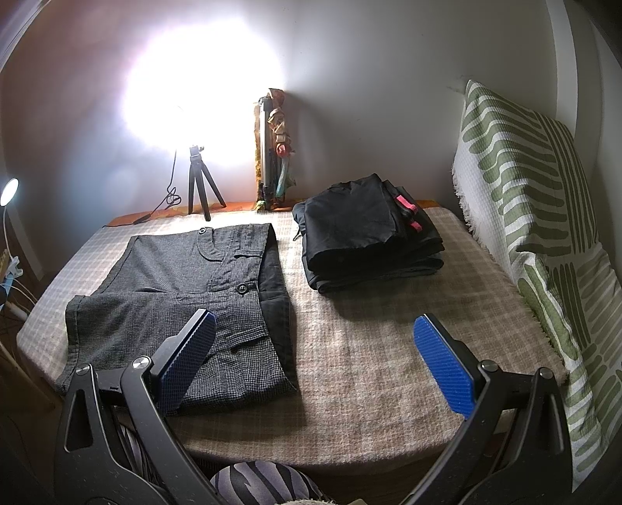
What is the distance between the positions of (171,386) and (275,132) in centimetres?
55.4

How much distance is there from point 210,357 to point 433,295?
34.5 centimetres

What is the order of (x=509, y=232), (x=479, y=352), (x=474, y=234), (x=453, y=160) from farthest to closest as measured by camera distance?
1. (x=453, y=160)
2. (x=474, y=234)
3. (x=509, y=232)
4. (x=479, y=352)

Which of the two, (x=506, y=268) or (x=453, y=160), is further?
(x=453, y=160)

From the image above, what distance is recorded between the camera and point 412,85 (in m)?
0.486

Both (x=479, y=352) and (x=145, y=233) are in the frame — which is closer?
(x=479, y=352)

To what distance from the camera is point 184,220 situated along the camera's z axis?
0.591 meters

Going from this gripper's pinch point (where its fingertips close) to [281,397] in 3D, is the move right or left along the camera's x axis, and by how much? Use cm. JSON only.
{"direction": "left", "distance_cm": 3.6}

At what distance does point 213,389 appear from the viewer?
0.211 m

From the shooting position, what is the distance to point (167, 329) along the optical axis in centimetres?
28.4

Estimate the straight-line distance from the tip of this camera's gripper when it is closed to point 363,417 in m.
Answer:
0.177

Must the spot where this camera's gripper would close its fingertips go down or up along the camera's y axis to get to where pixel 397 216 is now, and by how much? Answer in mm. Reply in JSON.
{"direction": "up", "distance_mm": 85}

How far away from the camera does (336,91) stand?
1.670 ft

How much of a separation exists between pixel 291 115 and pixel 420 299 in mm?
521

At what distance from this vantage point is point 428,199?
0.668 m

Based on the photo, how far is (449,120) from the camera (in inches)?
20.91

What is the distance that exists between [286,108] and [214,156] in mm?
241

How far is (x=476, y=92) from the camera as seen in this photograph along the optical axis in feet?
1.381

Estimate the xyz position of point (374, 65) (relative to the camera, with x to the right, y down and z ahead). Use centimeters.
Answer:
(16.1, -46.7, 46.3)

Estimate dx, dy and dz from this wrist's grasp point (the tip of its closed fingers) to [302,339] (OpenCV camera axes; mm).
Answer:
(-14, 85, 166)

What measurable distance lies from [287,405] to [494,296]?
38.5 cm

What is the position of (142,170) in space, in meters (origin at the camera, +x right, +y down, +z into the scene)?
(-0.546, -0.248, 0.593)

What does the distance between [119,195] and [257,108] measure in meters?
0.595

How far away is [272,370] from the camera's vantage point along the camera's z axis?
0.231 m

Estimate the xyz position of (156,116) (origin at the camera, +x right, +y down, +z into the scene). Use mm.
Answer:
(-457, -382, 505)

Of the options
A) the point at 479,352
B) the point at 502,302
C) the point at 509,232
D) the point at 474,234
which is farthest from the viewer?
the point at 474,234

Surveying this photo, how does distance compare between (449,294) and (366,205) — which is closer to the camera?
(449,294)
